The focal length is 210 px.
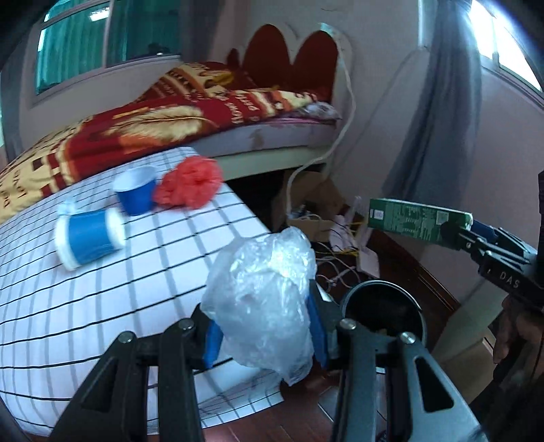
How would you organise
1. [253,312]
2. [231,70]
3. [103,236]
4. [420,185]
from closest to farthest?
1. [253,312]
2. [103,236]
3. [420,185]
4. [231,70]

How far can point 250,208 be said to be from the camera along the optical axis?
1.043 metres

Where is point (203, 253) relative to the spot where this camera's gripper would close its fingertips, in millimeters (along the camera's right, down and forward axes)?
(-70, -10, 93)

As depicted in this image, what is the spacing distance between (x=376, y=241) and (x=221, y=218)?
862 mm

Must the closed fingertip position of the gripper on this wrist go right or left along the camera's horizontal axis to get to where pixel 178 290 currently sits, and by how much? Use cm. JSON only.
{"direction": "left", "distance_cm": 8.5}

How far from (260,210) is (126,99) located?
1589 millimetres

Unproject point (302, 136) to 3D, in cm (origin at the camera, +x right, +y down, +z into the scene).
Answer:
(14.5, -38.9, 77.6)

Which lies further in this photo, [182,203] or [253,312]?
[182,203]

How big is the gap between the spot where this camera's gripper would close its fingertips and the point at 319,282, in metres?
0.647

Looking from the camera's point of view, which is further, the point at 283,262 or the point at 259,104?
the point at 259,104

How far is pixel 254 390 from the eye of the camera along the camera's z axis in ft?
0.871

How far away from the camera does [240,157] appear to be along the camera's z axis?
69.4 cm

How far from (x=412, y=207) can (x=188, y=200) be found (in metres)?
0.273

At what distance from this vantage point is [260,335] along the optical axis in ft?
0.284

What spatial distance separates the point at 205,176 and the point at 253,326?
22.9 centimetres

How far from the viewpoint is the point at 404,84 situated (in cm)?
51.8

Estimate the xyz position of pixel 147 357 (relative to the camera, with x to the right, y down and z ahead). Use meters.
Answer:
(-0.047, 0.050, 0.061)

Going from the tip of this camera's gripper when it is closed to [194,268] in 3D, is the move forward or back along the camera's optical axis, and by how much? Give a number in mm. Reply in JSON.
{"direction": "forward", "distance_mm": 76}

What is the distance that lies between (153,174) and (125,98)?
69.40 inches

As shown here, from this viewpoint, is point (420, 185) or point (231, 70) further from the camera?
point (231, 70)

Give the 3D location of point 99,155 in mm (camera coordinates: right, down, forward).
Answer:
(-443, -203, 392)

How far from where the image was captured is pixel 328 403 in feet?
1.330

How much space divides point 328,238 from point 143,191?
774 millimetres

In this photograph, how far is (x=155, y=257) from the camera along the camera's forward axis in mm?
214

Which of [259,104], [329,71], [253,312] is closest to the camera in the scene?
[253,312]

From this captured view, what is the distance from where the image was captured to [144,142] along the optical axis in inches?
17.69

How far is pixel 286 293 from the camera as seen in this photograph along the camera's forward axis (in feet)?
0.306
